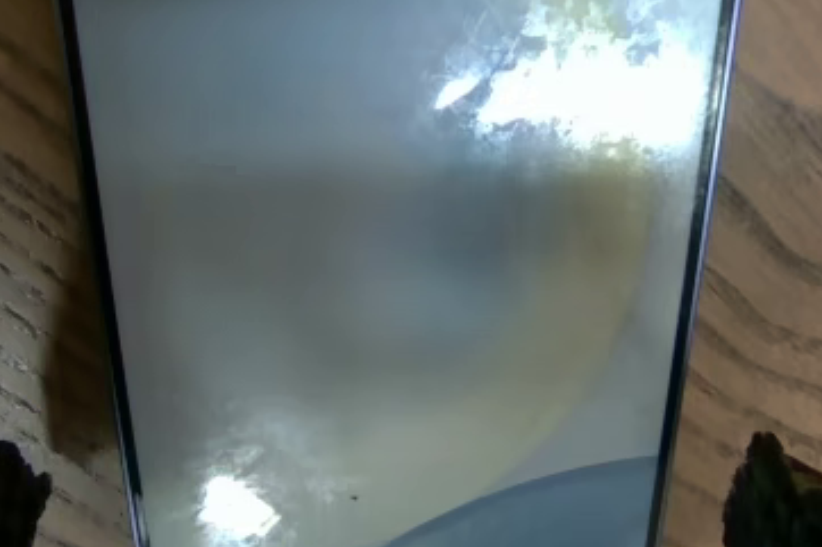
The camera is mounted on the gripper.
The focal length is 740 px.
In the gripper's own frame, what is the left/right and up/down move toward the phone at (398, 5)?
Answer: right: 0.1 inches / up: 2.3 inches
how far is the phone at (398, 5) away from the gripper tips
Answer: 2.3 inches
